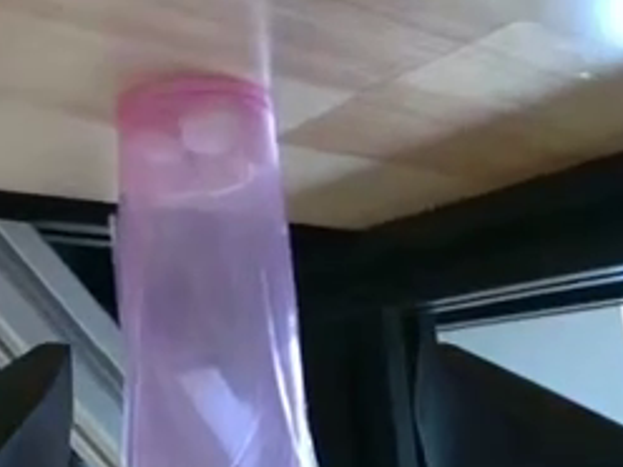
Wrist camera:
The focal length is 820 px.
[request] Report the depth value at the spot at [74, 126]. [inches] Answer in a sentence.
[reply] Measured from the camera, the spot at [74, 126] is 5.0 inches away.
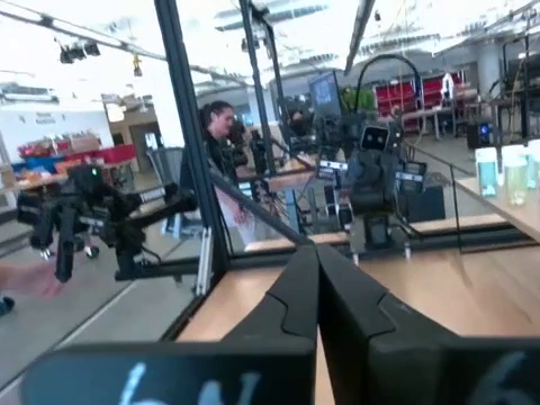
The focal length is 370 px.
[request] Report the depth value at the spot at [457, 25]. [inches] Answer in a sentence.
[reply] Measured from the camera, the spot at [457, 25] is 165.1 inches away.
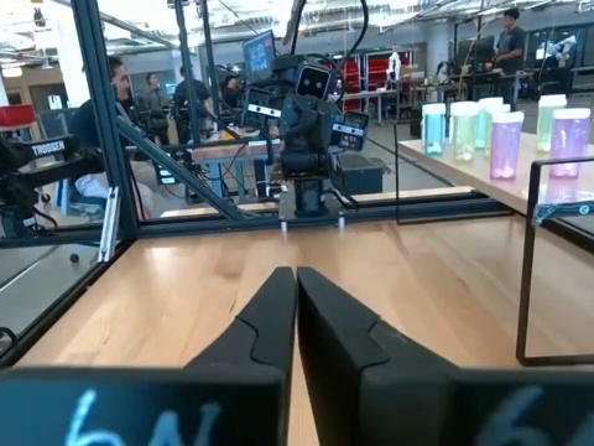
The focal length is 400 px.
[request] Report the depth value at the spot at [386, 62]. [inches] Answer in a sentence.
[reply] Measured from the camera, the spot at [386, 62] is 171.6 inches away.
